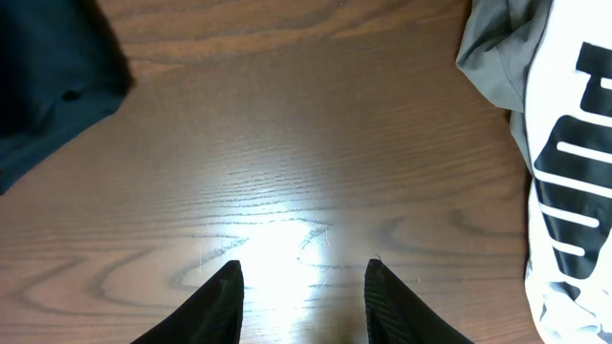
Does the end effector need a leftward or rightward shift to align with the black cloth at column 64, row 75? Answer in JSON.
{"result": "left"}
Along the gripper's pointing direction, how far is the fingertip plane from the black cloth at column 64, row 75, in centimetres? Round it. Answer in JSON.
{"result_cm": 22}
